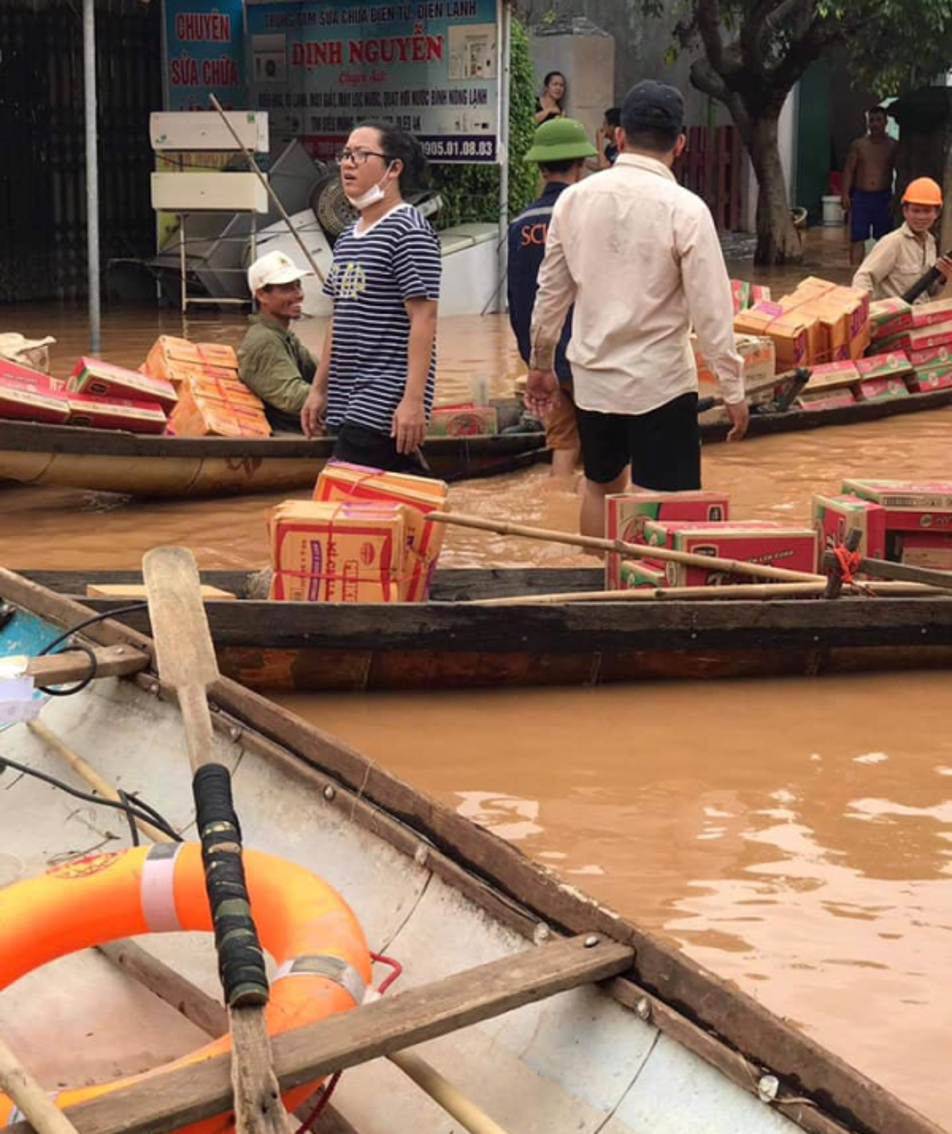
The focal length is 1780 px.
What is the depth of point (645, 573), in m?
6.250
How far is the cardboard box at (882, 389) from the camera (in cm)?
1146.9
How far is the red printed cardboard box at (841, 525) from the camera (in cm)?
640.2
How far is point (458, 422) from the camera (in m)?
9.445
